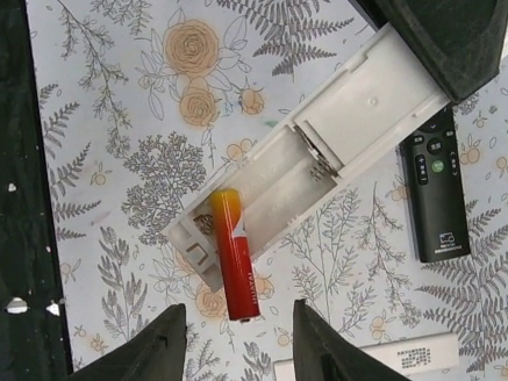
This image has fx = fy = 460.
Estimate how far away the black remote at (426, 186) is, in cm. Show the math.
Physical size: about 4.1 cm
Edge pixels: (407, 189), (462, 181)
Apparent size = sqrt((462 - 407)^2 + (189 - 181)^2) = 56 px
Distance from the camera = focal length * physical size / apparent size = 460 * 4.1 / 56 = 33.7 cm
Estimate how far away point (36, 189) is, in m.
0.341
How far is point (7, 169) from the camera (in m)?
0.338
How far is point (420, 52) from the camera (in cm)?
12.2
